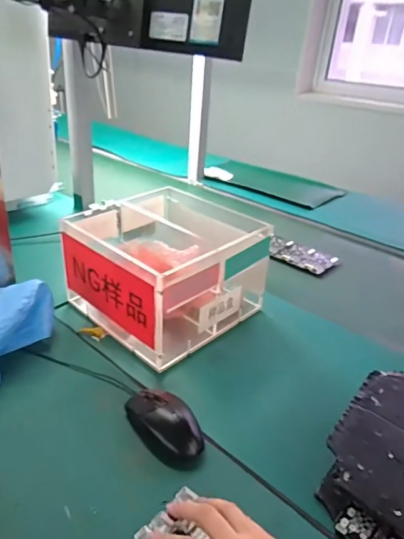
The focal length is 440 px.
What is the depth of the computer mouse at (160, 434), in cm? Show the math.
Edge pixels: (136, 392), (194, 466)
True span ≈ 11.3 cm
Span in pixels = √((194 − 136)² + (466 − 392)²) = 94 px
Depth = focal length × true span / span in pixels = 440 × 11.3 / 94 = 52.9 cm
